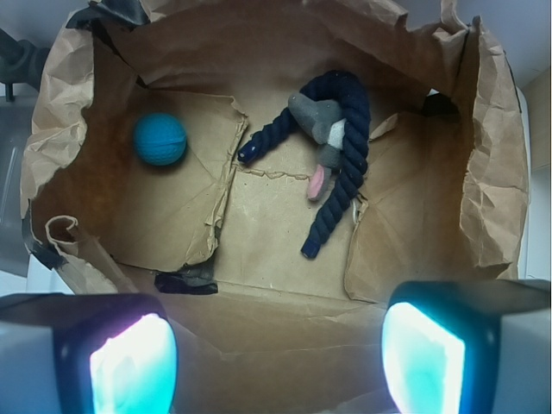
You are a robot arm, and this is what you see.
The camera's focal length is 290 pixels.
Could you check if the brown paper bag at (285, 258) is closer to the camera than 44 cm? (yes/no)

yes

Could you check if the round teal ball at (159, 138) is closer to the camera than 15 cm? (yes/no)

no

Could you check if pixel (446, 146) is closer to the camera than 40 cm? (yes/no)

yes

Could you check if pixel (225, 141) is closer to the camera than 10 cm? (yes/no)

no

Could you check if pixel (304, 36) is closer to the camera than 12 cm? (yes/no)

no

